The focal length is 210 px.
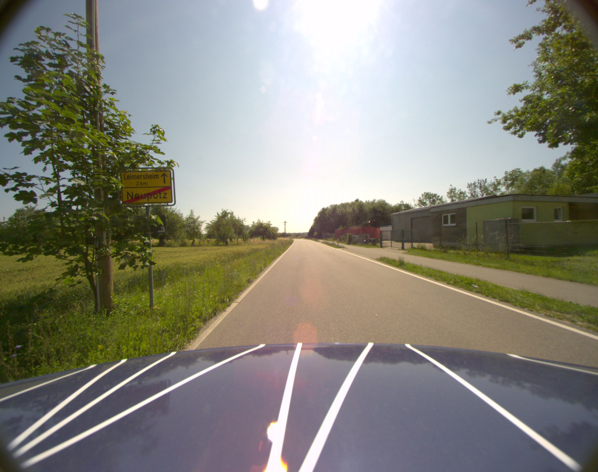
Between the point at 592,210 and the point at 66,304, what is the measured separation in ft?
93.1

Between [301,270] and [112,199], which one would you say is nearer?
[112,199]

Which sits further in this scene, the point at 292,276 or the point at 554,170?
the point at 554,170

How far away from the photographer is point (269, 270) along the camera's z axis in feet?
34.0

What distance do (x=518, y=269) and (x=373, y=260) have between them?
6308 mm

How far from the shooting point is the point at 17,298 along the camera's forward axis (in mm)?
4315

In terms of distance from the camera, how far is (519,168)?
4955 cm

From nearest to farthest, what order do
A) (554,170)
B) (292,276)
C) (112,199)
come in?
(112,199) < (292,276) < (554,170)

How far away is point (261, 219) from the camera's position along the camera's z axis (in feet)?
155

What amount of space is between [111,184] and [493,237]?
64.5 feet

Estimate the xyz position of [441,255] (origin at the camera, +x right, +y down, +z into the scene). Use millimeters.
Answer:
(9499, 1120, 14081)

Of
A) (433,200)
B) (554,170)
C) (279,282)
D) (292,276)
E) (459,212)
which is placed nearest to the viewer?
(279,282)

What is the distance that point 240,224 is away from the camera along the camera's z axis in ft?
148

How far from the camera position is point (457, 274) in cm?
818

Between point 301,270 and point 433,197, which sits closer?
point 301,270

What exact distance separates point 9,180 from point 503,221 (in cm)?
2018

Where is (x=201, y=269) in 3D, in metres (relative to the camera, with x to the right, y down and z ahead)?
(-4.18, 1.34, 8.86)

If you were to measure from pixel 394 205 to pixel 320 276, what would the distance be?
7924cm

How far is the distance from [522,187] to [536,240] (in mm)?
35005

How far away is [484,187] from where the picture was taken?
52817mm

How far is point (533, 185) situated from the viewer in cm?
3834

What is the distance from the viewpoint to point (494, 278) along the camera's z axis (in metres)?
7.20

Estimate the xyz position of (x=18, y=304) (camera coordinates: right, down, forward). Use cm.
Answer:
(-504, 118, 375)
